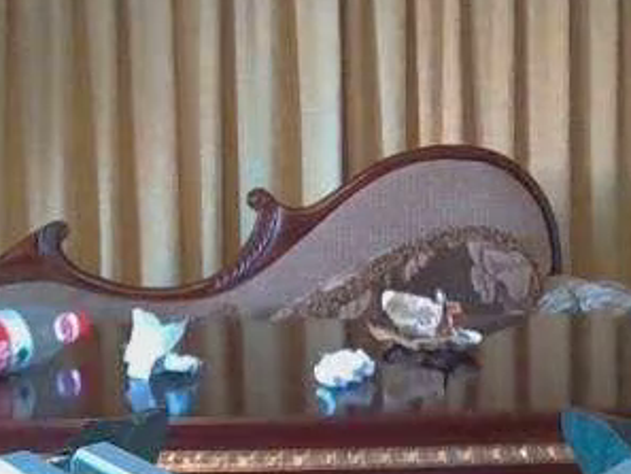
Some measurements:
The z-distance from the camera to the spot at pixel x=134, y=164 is 278 cm.
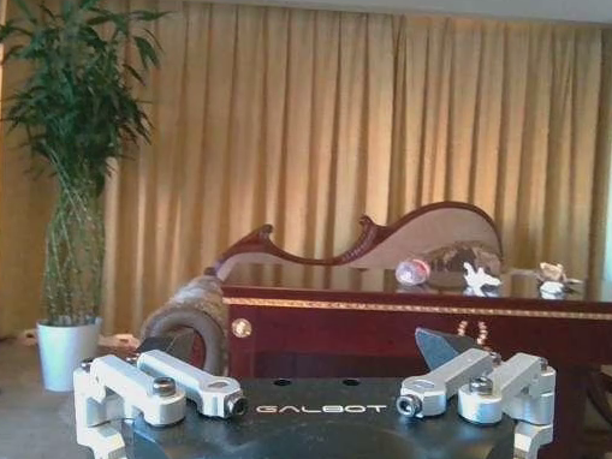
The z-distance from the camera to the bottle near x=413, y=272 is 119 cm.
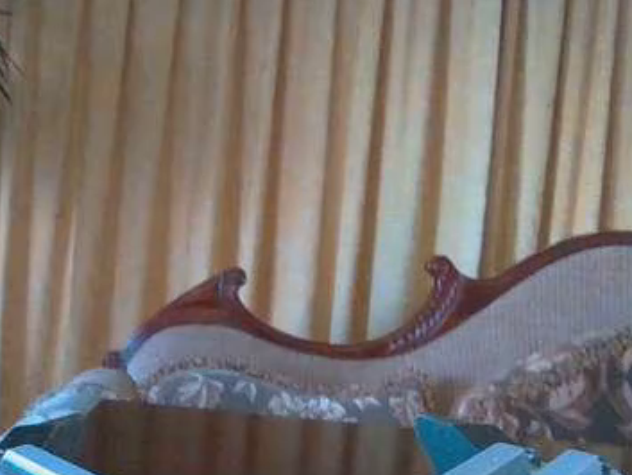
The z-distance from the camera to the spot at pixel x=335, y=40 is 249 cm.
